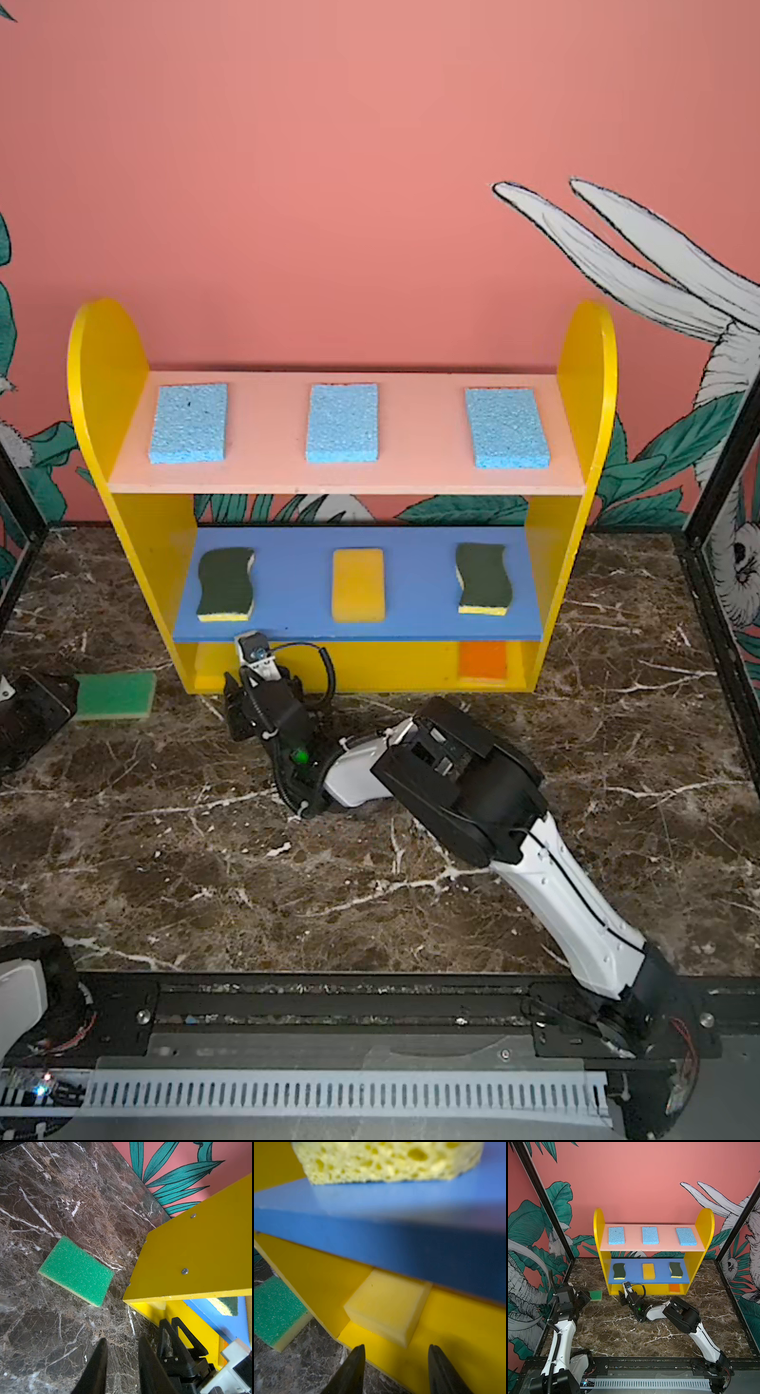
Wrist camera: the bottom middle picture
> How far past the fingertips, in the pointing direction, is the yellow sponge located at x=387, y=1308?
46 millimetres
